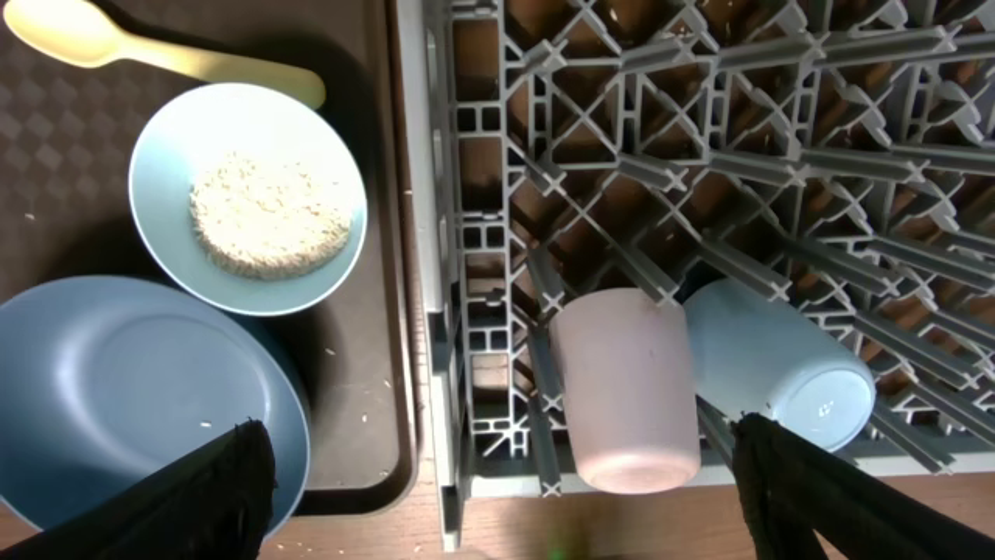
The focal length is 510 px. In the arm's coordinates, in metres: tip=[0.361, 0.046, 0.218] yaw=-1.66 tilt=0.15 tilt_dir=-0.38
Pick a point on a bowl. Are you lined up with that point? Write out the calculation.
Bowl: at (223, 119)
Going straight down, the gripper lands at: (478, 235)
Offset right in the image ≈ -0.133 m
Offset up in the image ≈ 0.065 m
Image right, in the arm's axes = (cos(yaw), sin(yaw)) = (cos(-1.66), sin(-1.66)) = (-0.089, -0.996)
Image up, in the arm's axes = (-sin(yaw), cos(yaw)) = (0.996, -0.089)
Move = offset right * image right + offset up * image up = -0.133 * (-0.089, -0.996) + 0.065 * (0.996, -0.089) = (0.077, 0.127) m
Goal = tip + move = (0.361, 0.046) + (0.077, 0.127) = (0.438, 0.173) m
Distance to move = sqrt(0.077^2 + 0.127^2) = 0.149 m
Lined up (within 0.02 m)? 0.149 >= 0.02, so no
